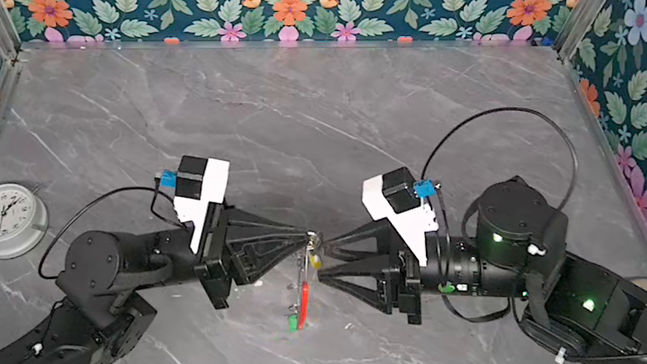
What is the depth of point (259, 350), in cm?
85.0
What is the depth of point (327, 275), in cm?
59.1
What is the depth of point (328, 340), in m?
0.86
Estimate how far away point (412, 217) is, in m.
0.55
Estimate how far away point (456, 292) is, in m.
0.56
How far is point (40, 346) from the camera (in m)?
0.53
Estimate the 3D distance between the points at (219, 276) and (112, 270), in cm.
9.8
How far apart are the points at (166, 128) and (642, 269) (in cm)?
83.4
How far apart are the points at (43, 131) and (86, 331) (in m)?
0.60
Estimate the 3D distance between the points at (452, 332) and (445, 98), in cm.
45.8
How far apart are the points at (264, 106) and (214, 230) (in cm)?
57.6
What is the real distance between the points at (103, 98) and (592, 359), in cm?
90.1
